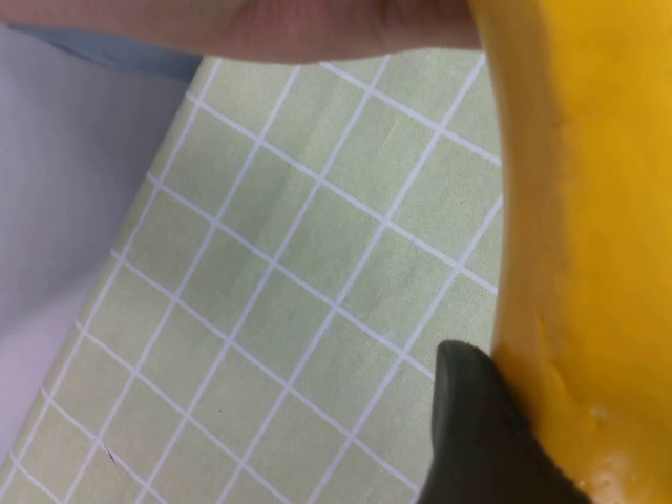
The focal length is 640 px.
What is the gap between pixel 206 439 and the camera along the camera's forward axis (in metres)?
0.334

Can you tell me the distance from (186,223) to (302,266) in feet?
0.236

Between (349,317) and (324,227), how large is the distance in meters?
0.045

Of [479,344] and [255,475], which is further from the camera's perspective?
[255,475]

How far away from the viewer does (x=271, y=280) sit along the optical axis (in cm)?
32.0

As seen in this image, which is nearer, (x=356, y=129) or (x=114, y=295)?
(x=356, y=129)

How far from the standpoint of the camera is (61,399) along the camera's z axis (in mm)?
370

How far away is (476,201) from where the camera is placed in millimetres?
281

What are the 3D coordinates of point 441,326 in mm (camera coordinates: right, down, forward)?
(49, 27, 286)

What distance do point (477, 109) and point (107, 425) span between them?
258mm

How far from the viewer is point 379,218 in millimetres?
298

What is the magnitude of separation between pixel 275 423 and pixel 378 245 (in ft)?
0.341

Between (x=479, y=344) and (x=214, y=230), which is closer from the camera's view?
(x=479, y=344)

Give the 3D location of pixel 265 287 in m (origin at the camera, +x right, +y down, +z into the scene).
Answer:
(-0.034, 0.011, 0.321)

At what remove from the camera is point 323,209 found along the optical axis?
30.9 centimetres

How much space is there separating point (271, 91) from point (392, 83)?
0.063 meters

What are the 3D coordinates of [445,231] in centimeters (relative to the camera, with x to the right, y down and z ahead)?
(5.1, -1.6, 28.6)

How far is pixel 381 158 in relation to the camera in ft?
0.977

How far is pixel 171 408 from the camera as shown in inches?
13.49

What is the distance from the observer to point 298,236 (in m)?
0.314

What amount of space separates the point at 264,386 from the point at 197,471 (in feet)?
0.201
